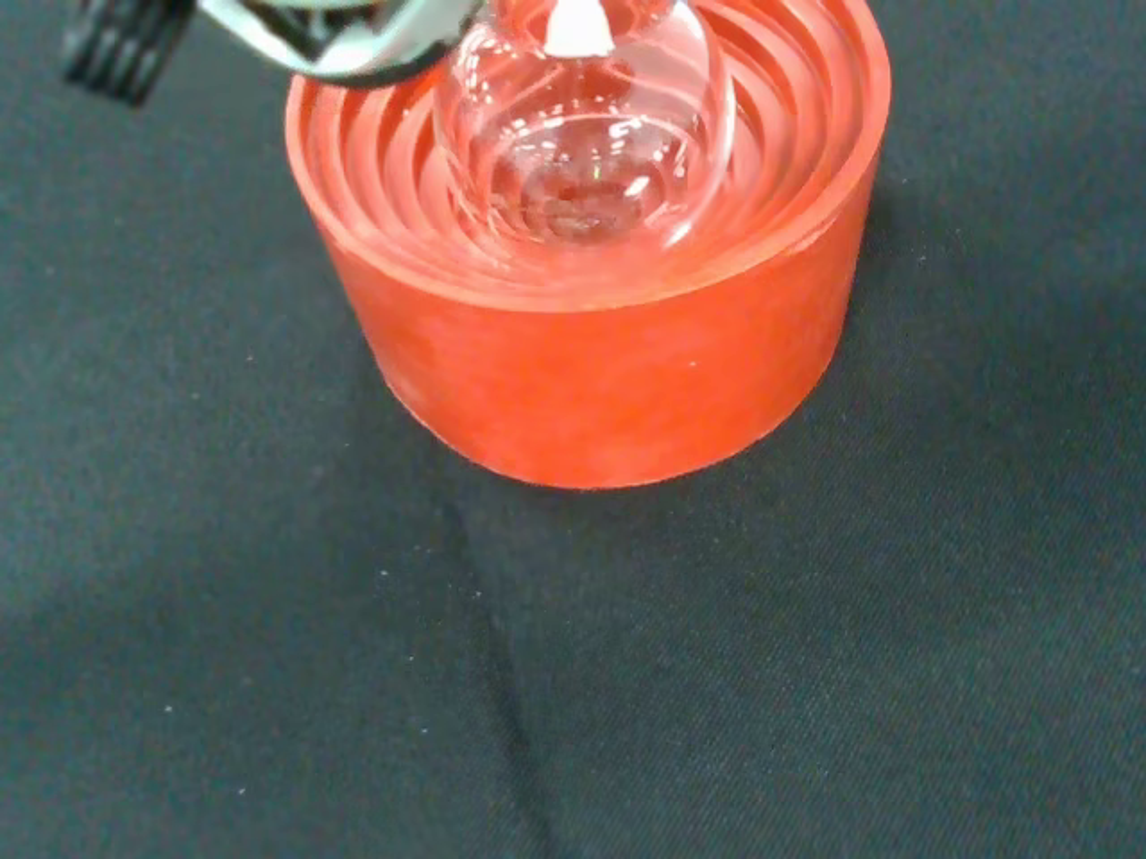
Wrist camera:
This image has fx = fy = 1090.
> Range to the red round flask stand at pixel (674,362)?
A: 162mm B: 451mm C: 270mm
A
